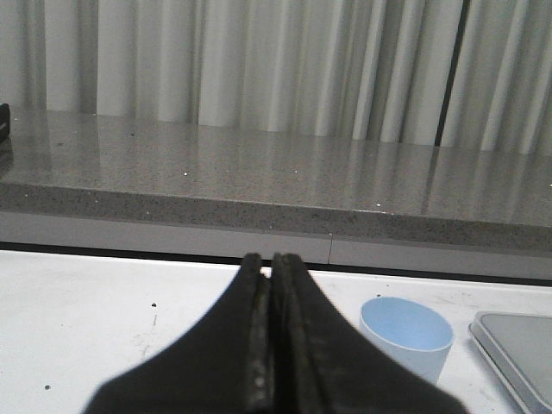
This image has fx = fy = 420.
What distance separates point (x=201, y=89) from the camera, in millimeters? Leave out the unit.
1200
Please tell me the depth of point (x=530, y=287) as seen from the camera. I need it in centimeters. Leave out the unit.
62.1
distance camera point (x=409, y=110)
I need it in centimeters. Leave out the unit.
124.1
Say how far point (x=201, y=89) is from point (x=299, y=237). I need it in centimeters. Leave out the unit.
73.8
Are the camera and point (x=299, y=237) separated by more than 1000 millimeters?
no
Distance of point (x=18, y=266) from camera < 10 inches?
no
